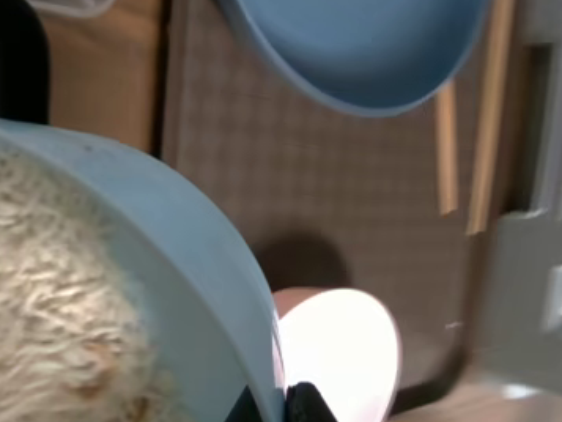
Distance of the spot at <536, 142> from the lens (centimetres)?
I'd say 44.0 centimetres.

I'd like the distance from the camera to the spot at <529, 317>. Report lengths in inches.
Maybe 17.1 inches.

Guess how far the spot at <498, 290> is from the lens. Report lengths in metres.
Maybe 0.458 metres.

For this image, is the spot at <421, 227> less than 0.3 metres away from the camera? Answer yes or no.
No

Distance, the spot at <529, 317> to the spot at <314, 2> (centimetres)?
That's roughly 31.5 centimetres.

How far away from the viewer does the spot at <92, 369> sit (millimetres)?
The depth is 110 millimetres.

